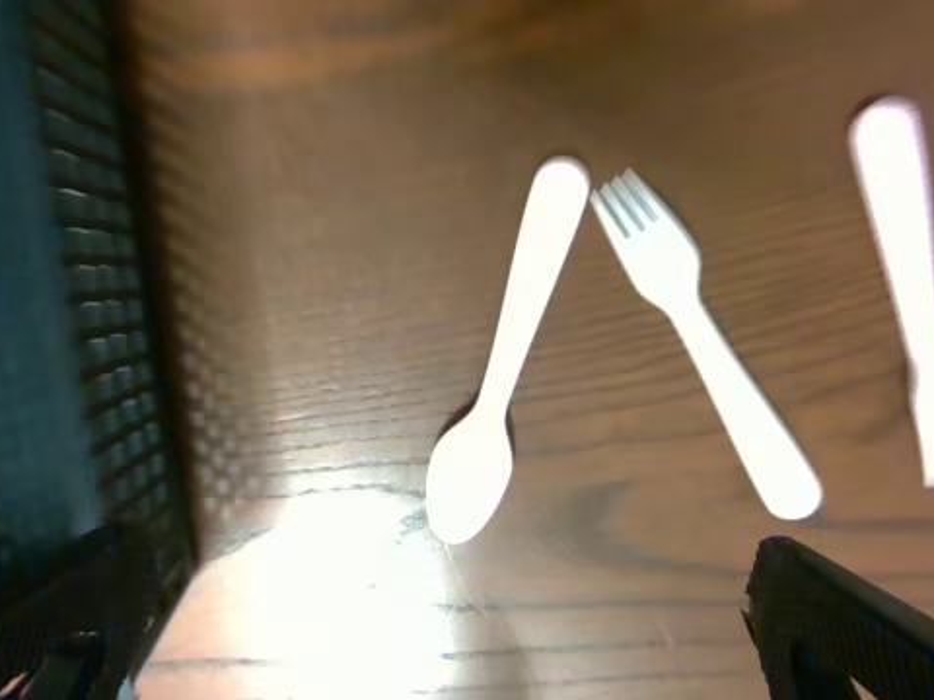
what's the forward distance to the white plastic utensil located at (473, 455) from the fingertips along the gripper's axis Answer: I'd say 6.1 inches.
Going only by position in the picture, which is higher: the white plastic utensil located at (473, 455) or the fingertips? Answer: The white plastic utensil located at (473, 455) is higher in the picture.
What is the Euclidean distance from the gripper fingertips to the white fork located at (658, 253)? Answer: 7.8 inches.
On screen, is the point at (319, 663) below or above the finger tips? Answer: In the picture, the point at (319, 663) is below the finger tips.
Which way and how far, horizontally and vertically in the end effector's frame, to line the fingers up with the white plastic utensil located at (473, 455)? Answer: Move the gripper 0.4 inches right and 3.3 inches down.
